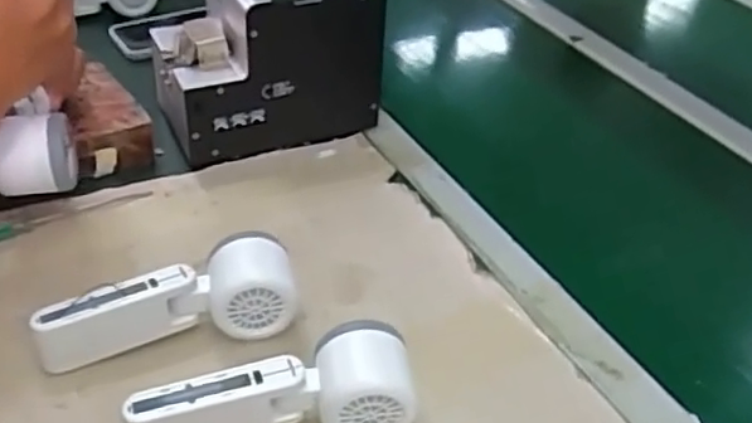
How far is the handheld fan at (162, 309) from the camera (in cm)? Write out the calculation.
Edges: (33, 342), (294, 275)
Physical span ≈ 17.9 cm
Span in the image = sqrt((294 - 33)^2 + (342 - 275)^2) = 269 px
Focal length ≈ 790 px
Distance = focal length * physical span / span in the image = 790 * 17.9 / 269 = 52.6 cm
